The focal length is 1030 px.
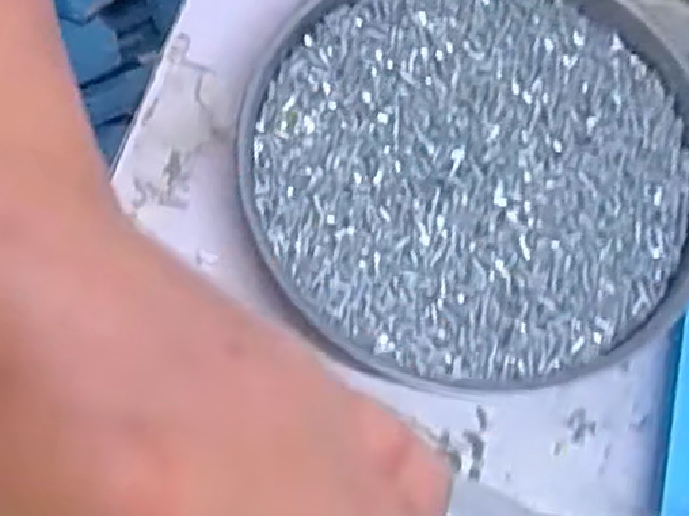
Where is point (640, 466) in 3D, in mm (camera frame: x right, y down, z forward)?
(85, 60, 298)

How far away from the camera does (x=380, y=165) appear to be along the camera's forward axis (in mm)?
307

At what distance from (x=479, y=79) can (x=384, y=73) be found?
3.0 cm

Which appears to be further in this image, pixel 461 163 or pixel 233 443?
pixel 461 163

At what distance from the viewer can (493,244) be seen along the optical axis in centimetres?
30.5

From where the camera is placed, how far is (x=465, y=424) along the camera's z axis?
29.6cm

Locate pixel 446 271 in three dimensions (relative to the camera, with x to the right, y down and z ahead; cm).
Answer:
(3.0, 0.4, 30.0)

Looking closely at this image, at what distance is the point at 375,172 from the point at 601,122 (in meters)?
0.07

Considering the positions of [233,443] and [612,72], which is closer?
[233,443]

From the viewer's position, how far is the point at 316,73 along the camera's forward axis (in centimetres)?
30.7

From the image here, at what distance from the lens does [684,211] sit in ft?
1.01

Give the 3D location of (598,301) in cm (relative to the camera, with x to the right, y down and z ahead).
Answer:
(7.2, 1.2, 29.7)

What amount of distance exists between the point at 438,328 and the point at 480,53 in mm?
87

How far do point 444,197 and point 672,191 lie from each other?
0.218ft

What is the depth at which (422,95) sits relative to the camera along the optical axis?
1.023 ft

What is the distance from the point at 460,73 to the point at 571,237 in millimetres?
60

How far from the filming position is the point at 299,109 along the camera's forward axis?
305 millimetres

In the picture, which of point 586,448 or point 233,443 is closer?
point 233,443

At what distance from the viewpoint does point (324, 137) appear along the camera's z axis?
0.31 metres

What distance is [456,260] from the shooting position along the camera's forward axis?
0.987 ft

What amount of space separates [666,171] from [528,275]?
53 mm
